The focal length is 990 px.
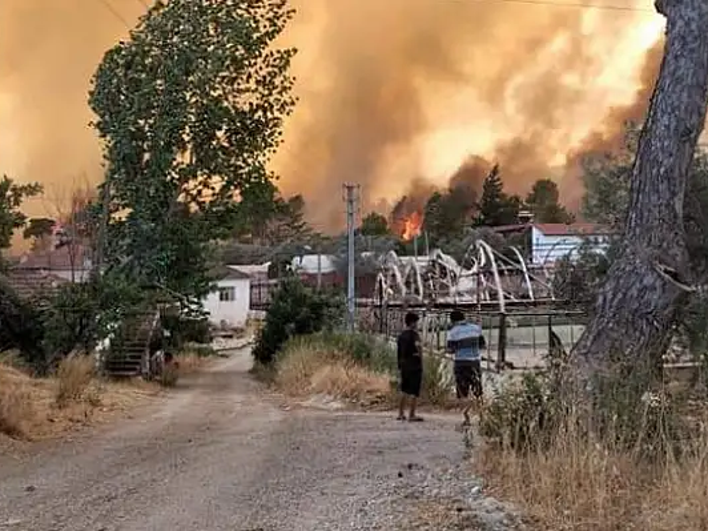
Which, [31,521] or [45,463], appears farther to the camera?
[45,463]

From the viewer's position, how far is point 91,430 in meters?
15.0

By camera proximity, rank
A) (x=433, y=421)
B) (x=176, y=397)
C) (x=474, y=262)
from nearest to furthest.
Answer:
1. (x=433, y=421)
2. (x=176, y=397)
3. (x=474, y=262)

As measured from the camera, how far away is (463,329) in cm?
1576

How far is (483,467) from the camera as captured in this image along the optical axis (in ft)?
28.4

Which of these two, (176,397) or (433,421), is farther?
(176,397)

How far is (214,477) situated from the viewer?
30.9ft

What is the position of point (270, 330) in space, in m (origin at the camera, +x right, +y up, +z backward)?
(-3.21, -2.52, -38.45)

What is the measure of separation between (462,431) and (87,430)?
6640mm

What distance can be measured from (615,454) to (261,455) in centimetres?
480

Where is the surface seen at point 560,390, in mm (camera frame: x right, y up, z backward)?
(1789, -1082, -8571)

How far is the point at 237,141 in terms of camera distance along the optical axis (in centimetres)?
3625

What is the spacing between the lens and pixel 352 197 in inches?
1803

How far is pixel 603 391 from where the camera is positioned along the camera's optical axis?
26.6 ft

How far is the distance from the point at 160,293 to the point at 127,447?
80.9 ft

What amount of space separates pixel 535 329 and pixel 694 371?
78.6 feet

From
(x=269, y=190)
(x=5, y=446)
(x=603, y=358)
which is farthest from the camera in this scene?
(x=269, y=190)

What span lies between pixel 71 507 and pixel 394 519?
2.67 metres

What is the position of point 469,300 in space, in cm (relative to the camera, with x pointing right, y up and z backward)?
(542, -163, -4674)

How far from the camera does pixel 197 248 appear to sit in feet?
123

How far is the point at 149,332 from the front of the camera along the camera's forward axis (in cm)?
3698

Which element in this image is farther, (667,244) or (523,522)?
(667,244)

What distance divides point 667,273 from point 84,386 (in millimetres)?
12318
